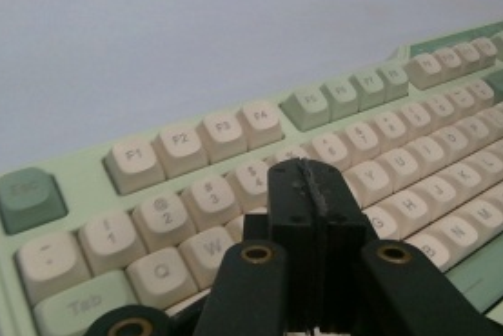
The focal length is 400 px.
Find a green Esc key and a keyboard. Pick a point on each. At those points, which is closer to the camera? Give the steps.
Green Esc key: at (28, 198), depth ≈ 12.8 cm
Keyboard: at (491, 182), depth ≈ 18.3 cm
Compare the depths: 12.8 < 18.3
Closer: green Esc key
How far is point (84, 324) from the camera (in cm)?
11.1
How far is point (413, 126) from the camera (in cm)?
19.0
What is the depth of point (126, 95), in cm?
22.5
